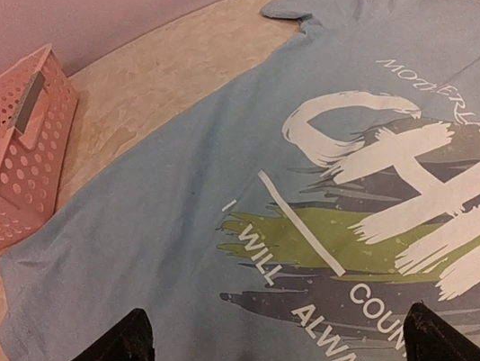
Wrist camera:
With the camera turning leftward, would whatever is at the centre of the current view leave the shot earlier or later than the clothing located at (371, 175)?
=> later
If the photo were flipped horizontally, which side would the clothing located at (371, 175) be on, right or left?
=> left
